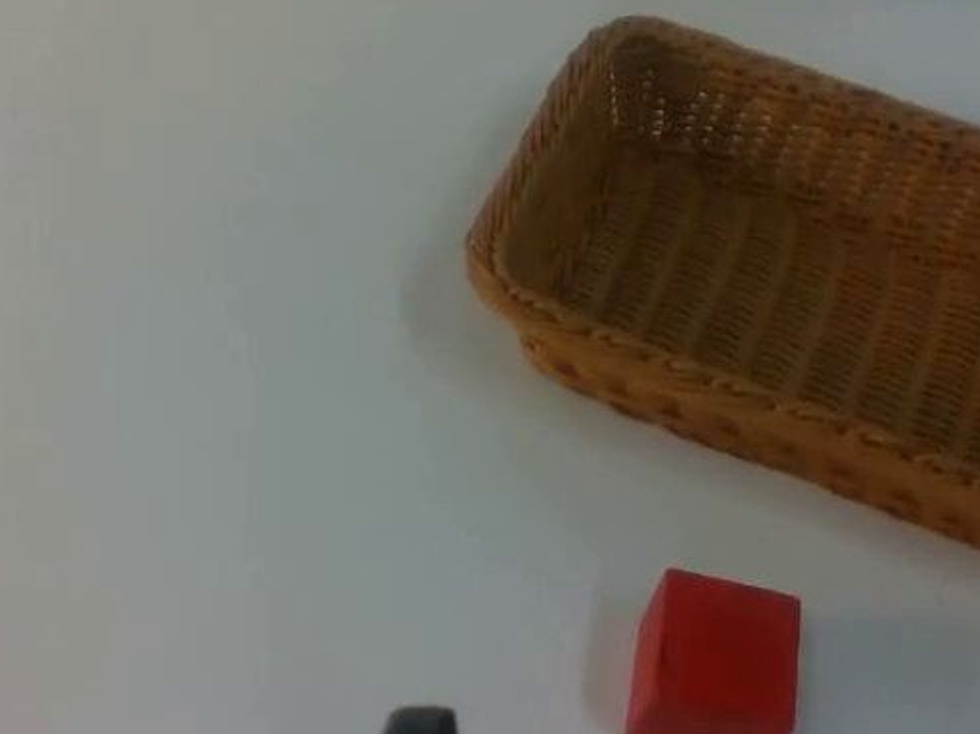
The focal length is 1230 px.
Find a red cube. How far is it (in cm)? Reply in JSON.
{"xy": [714, 678], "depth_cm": 40.7}
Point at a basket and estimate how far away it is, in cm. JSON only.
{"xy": [856, 289], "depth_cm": 56.0}
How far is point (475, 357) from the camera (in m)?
0.531
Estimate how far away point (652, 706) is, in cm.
41.1
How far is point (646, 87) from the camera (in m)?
0.572
